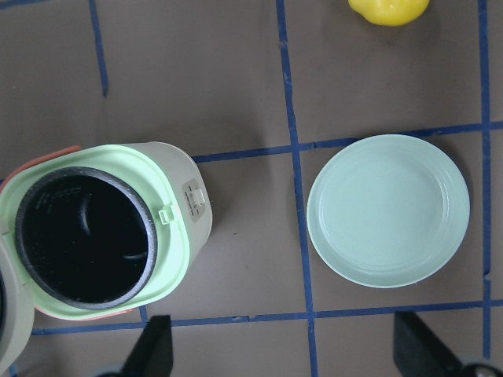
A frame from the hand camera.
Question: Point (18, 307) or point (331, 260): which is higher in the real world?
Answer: Point (18, 307) is higher.

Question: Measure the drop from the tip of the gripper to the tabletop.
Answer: I'd estimate 34 cm.

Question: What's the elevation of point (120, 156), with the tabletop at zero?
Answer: It's 16 cm up.

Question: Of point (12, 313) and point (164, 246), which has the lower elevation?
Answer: It's point (164, 246).

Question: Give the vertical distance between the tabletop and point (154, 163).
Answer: Its height is 16 cm.

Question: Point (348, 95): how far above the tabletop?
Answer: Its height is 0 cm.

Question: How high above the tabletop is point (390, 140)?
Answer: It's 2 cm up.

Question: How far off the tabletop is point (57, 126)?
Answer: Its height is 0 cm.

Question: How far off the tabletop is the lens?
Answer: It's 49 cm up.

